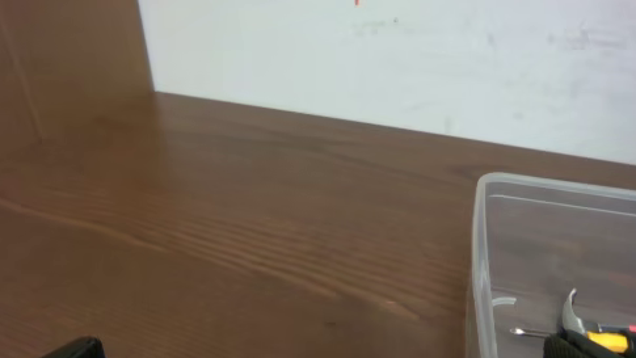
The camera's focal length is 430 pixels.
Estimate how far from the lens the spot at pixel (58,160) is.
About 20.1 inches
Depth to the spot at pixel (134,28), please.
About 26.2 inches
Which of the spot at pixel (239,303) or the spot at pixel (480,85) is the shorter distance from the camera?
The spot at pixel (239,303)
